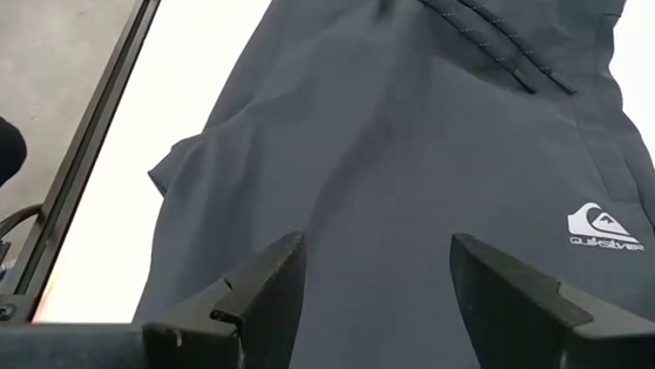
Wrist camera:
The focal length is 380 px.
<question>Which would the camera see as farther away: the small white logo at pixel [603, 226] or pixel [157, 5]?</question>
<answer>pixel [157, 5]</answer>
